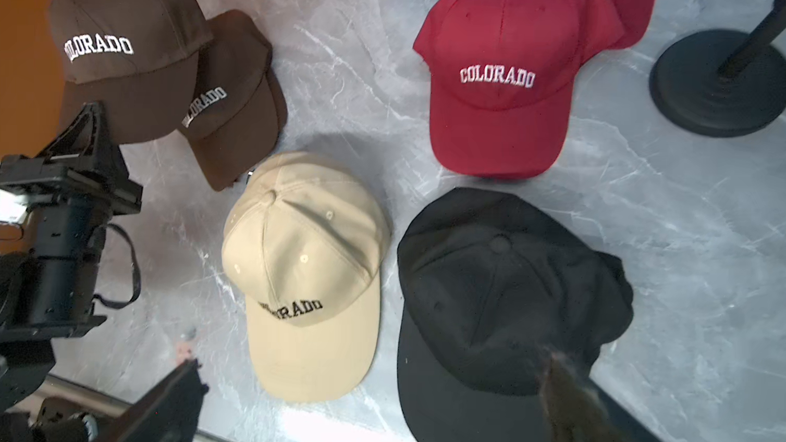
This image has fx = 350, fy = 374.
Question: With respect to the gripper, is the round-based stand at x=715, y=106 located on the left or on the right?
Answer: Right

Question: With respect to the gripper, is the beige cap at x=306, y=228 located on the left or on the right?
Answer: Left

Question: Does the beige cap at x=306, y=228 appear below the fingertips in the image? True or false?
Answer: False

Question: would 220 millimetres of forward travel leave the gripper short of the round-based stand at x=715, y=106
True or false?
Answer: True

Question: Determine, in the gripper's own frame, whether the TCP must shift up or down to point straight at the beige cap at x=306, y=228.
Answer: Down

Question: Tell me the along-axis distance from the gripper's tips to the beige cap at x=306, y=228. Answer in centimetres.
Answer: Approximately 23.0 centimetres

